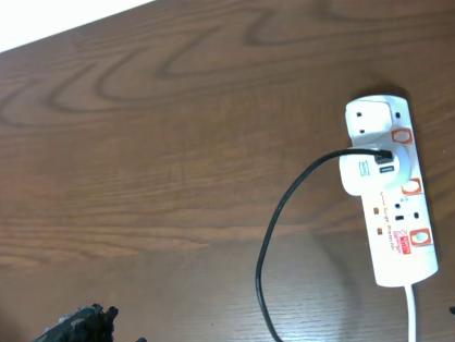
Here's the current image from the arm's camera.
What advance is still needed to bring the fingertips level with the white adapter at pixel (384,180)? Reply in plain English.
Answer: Roughly 25 centimetres.
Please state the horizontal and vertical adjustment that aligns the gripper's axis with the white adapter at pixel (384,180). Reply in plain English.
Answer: Go 11 centimetres to the right and 6 centimetres down.
